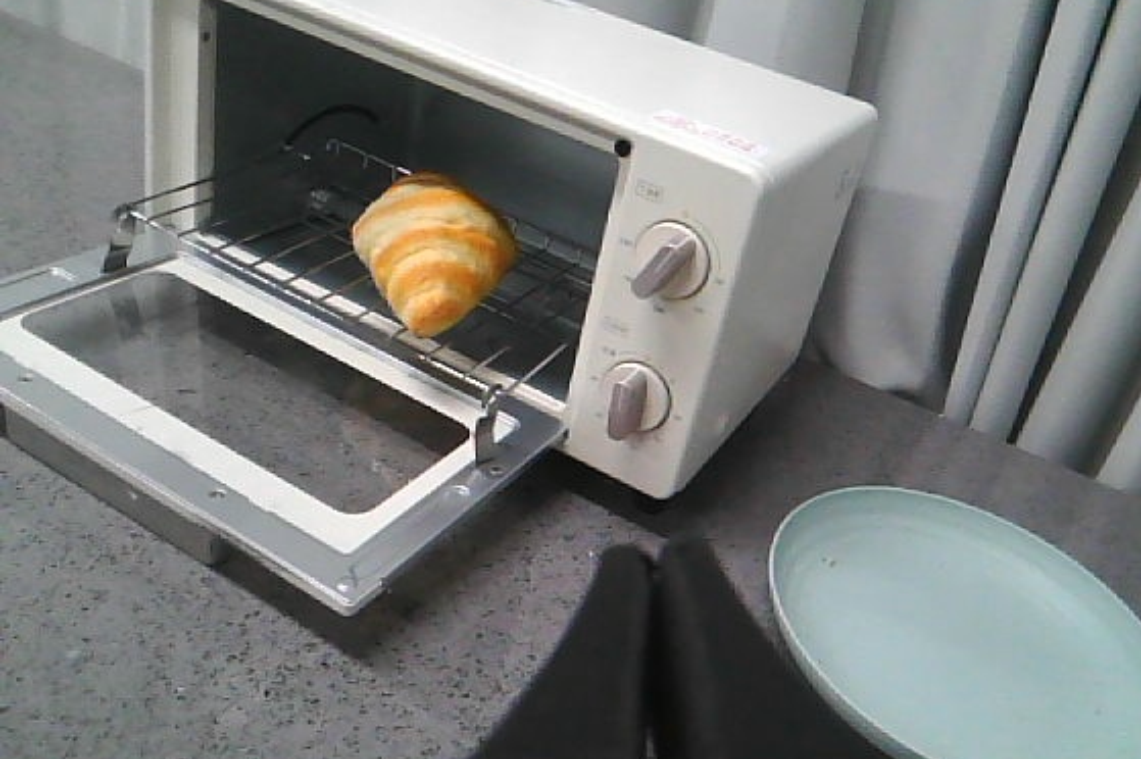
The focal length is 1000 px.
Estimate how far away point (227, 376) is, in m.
0.551
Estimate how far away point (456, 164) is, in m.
0.726
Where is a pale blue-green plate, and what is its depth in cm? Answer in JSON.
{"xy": [954, 635], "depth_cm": 50.2}
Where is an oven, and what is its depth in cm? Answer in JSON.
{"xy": [668, 180], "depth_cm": 44.9}
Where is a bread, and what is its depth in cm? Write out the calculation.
Pixel: (433, 243)
Opposite edges: (382, 291), (483, 201)
Size in the image = √((483 - 382)² + (291 - 201)²) = 135 px
True size ≈ 7.2 cm
Distance from the camera = focal length · true size / size in the image = 1000 · 7.2 / 135 = 53.3 cm
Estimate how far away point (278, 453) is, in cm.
50.5
